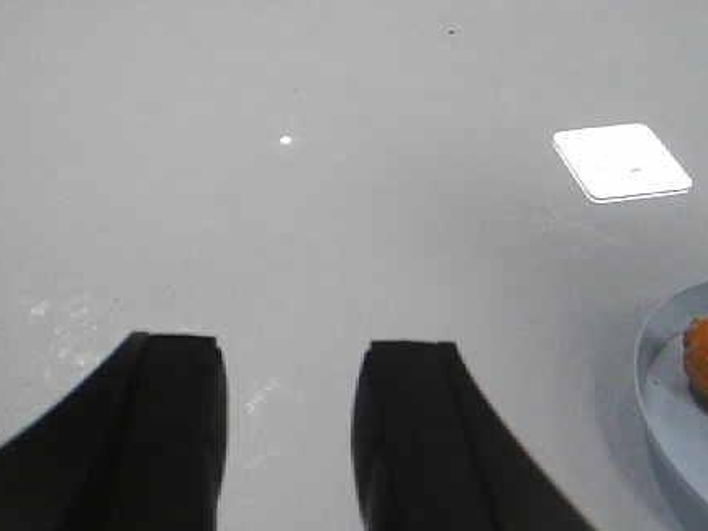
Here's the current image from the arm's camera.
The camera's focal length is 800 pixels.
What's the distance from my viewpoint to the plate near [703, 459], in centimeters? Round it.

I'd estimate 41 cm.

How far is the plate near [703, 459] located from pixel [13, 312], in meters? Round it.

About 0.38 m.

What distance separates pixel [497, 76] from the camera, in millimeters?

Pixel [497, 76] sits about 660 mm away.

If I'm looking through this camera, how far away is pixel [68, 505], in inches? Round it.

Approximately 3 in.

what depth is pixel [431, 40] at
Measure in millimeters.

I'd estimate 698 mm.

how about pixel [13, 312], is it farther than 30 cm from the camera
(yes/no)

Yes.

